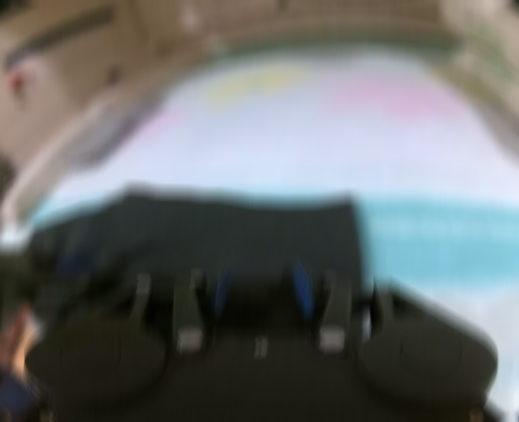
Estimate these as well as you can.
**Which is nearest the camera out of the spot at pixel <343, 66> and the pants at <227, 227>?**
pants at <227, 227>

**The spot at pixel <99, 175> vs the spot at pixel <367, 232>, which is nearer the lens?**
spot at pixel <367, 232>

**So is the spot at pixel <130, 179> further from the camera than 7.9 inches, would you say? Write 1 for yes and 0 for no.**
1

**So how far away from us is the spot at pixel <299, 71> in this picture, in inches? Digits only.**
23.8

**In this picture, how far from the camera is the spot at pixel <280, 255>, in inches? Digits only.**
8.3

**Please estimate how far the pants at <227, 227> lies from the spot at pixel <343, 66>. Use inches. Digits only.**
24.0

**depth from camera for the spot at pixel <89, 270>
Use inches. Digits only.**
9.6

